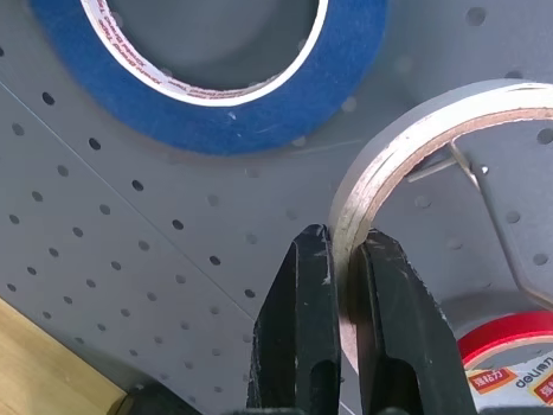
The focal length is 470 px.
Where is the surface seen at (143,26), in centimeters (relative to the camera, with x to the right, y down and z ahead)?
(-4.7, -6.4, 16.9)

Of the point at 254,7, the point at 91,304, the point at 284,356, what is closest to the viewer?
the point at 284,356

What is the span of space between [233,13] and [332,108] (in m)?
0.046

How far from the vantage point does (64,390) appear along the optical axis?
0.278m

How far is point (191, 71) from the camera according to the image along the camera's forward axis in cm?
17.5

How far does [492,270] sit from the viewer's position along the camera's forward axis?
0.638 feet

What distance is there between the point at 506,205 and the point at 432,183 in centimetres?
3.0

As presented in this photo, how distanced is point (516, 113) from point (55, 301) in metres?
0.258

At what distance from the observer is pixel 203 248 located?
0.224 m

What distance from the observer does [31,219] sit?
0.239 metres

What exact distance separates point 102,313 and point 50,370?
50 mm

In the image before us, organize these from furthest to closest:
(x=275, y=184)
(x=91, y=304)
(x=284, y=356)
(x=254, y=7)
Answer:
(x=91, y=304), (x=275, y=184), (x=254, y=7), (x=284, y=356)

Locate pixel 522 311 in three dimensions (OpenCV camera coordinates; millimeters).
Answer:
(110, 46, 201)

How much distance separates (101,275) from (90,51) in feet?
0.412

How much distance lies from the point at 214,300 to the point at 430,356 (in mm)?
176

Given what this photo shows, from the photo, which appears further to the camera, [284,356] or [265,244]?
[265,244]

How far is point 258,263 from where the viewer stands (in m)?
0.221

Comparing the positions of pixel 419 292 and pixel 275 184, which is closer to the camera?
pixel 419 292

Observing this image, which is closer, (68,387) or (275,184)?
(275,184)

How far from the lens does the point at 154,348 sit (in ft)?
0.898

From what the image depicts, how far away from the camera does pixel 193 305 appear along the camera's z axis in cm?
24.7

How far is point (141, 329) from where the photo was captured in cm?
26.7

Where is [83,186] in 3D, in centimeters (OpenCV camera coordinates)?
(-8.8, -1.0, 22.0)
